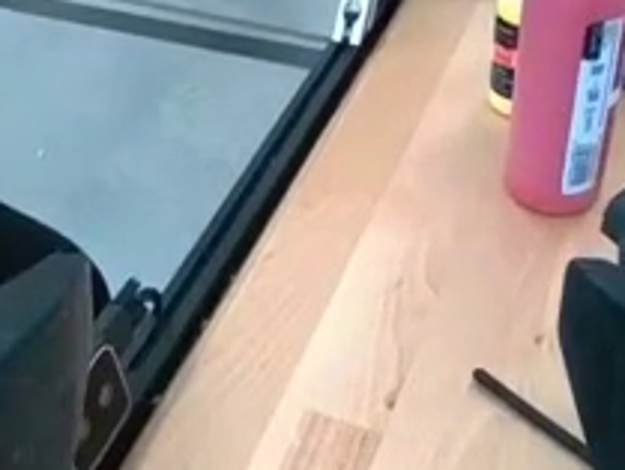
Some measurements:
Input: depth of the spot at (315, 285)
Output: Around 48 cm.
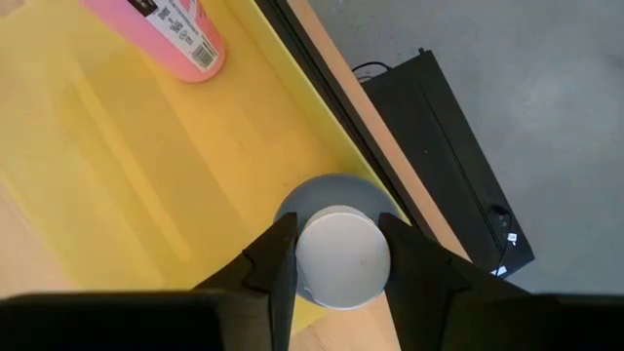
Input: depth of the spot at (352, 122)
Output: Around 24 cm.
